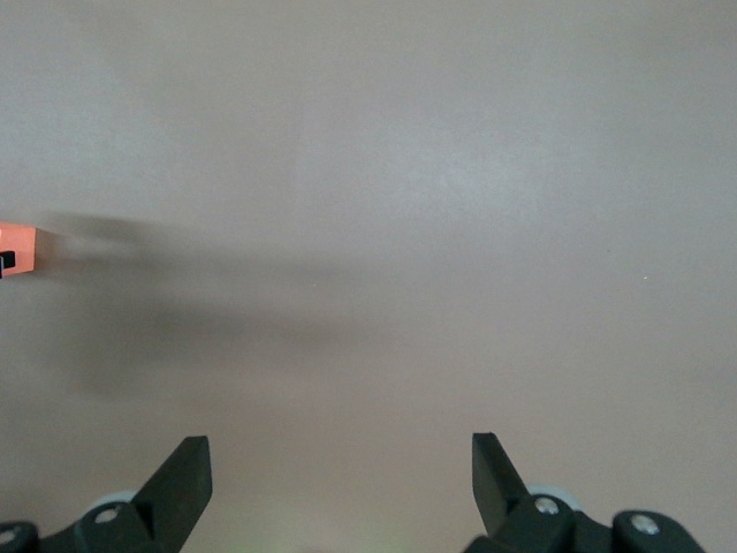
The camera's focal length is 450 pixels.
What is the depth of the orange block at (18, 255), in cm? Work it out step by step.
Actual size ≈ 6.6 cm
Opposite edges: (18, 225), (18, 273)
Size in pixels = 273 − 225 = 48 px
Depth = focal length × actual size / size in pixels = 450 × 6.6 / 48 = 61.9 cm
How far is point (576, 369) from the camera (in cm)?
64.1
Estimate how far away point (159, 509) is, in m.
0.115
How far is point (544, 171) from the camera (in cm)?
60.0
